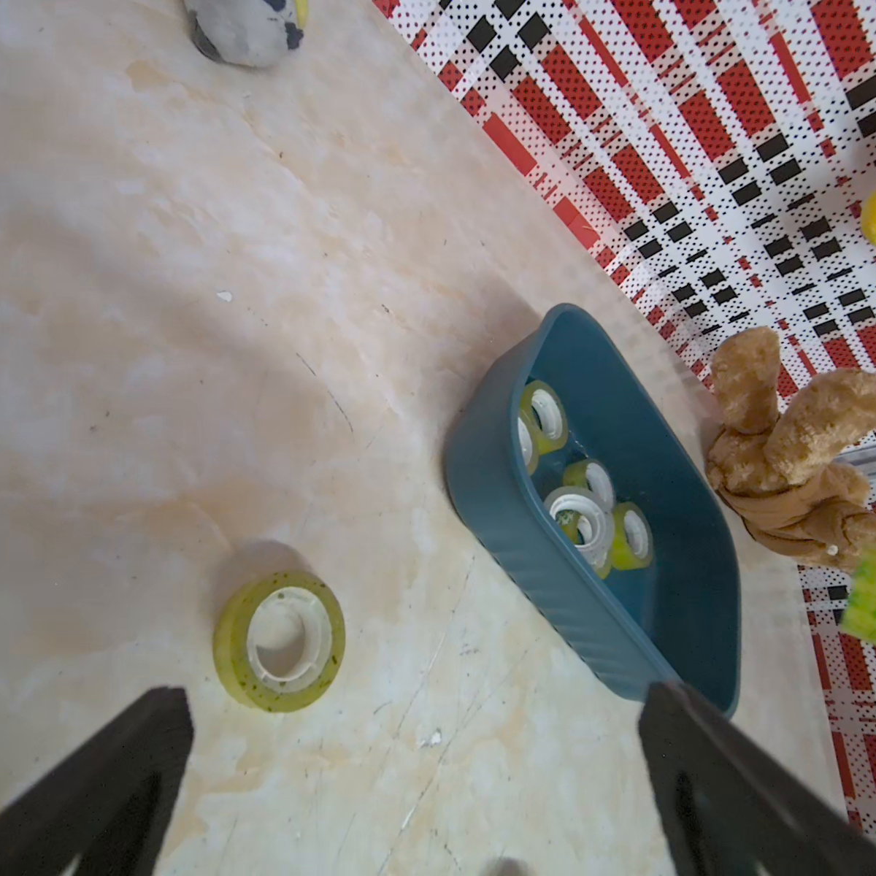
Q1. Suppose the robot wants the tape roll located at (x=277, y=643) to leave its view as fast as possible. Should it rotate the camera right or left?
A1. Right.

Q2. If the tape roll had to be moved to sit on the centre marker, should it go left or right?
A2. Right.

